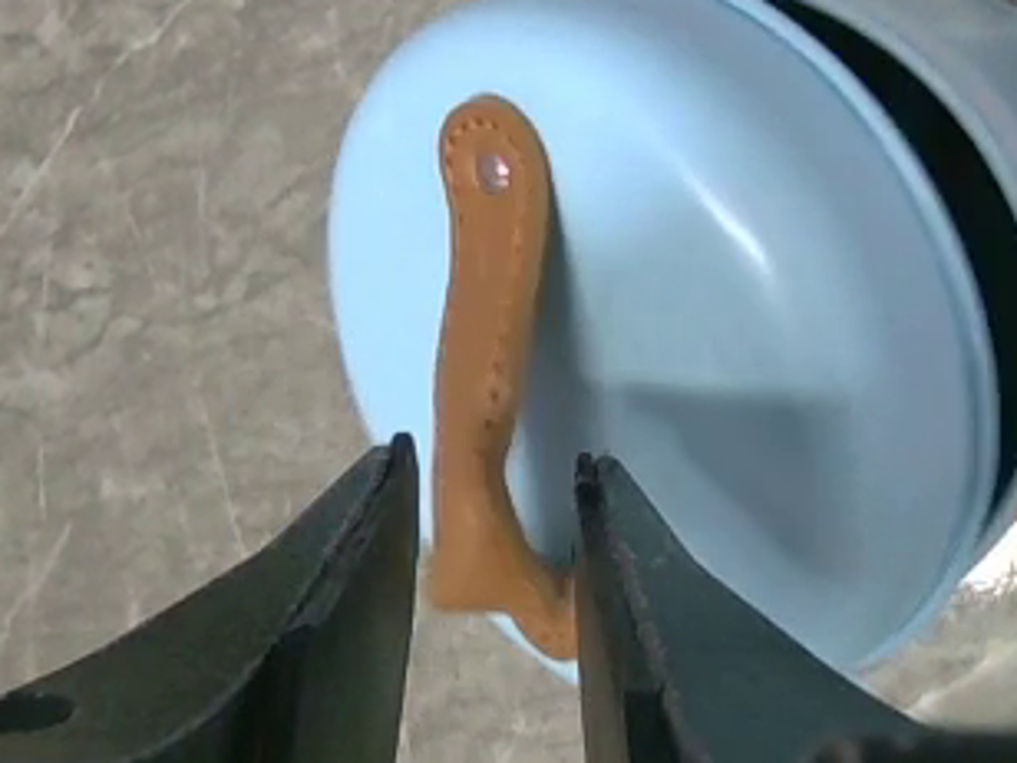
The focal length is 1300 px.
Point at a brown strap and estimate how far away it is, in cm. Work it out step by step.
Location: (496, 173)
Edge pixels: (473, 101), (503, 608)
Size in the image = √((503 − 473)² + (608 − 101)²) = 508 px
Real size ≈ 6.2 cm
Depth = focal length × real size / size in the image = 1300 × 6.2 / 508 = 15.9 cm
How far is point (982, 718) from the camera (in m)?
0.336
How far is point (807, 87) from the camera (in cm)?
15.1
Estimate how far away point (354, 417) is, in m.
0.413
